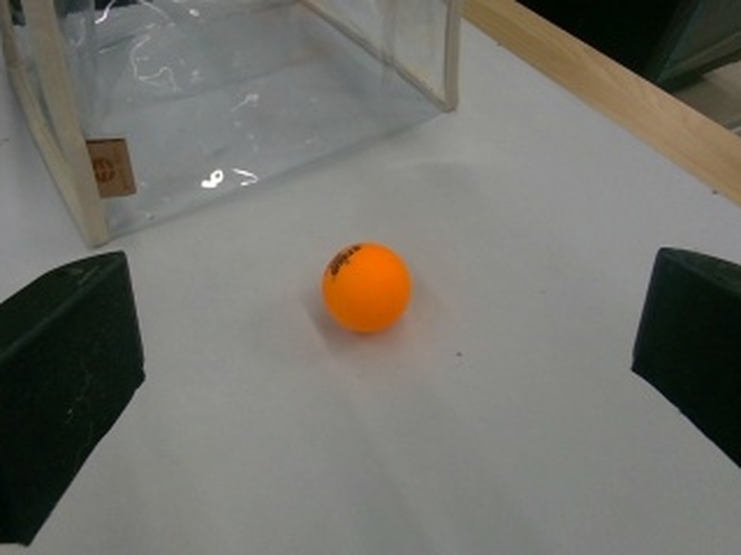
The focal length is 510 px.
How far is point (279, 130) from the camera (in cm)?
33.0
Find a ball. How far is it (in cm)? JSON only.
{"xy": [364, 285], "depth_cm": 21.3}
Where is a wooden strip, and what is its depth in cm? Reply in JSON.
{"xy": [670, 128], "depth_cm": 37.0}
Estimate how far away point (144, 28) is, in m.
0.409
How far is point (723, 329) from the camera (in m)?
0.072
